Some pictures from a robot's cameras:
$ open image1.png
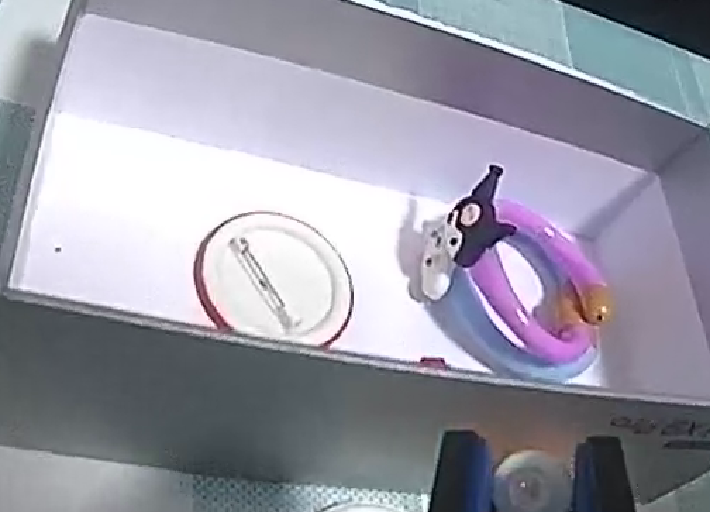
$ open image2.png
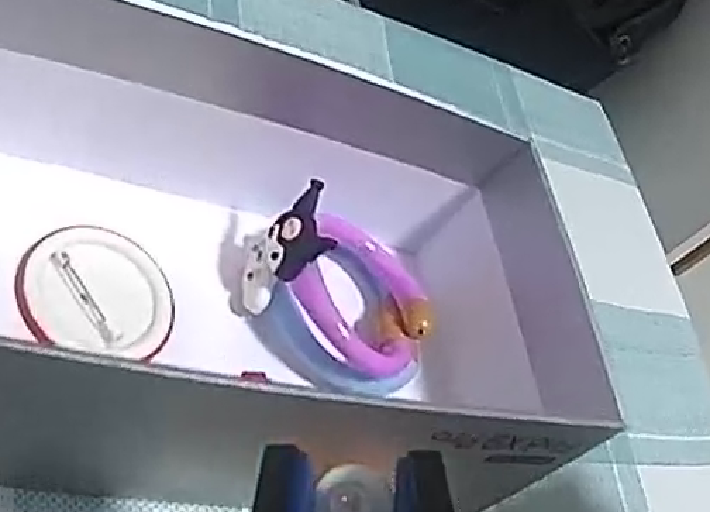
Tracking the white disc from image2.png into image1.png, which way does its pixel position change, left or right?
Right
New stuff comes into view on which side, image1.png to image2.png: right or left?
Right
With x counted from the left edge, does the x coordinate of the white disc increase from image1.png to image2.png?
No
